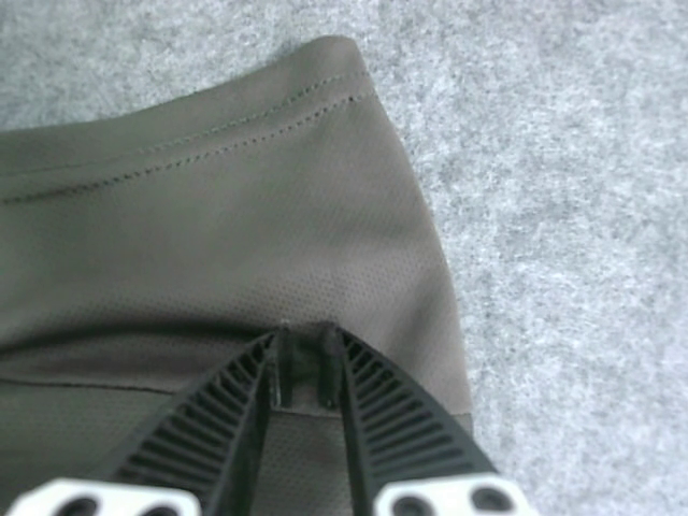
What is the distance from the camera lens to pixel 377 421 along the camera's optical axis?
0.304 ft

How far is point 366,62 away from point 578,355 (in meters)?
0.098

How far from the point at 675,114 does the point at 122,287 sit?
0.511ft

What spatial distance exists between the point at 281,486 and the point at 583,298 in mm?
91

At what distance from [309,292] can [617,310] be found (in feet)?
0.271

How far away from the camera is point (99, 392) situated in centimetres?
11.8

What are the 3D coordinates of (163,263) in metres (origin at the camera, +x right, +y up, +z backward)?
(-0.041, -0.003, -0.118)

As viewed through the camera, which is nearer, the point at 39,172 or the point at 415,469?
the point at 415,469

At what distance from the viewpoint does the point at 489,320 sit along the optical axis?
12.9 cm

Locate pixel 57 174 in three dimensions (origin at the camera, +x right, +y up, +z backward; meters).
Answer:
(-0.069, 0.019, -0.122)

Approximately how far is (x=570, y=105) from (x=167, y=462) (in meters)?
0.133

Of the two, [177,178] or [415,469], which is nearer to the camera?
[415,469]

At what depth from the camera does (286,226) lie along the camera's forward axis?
121 mm

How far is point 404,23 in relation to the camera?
0.140 meters

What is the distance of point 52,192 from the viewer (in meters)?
0.122

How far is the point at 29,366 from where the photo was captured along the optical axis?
11.8 centimetres

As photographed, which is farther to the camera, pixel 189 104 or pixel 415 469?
pixel 189 104

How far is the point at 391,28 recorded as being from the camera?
14.0 cm

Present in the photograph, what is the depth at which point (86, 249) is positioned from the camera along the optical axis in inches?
4.70

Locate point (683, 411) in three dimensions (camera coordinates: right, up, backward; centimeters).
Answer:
(9.1, -4.2, -12.7)

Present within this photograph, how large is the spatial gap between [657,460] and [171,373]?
0.125 m
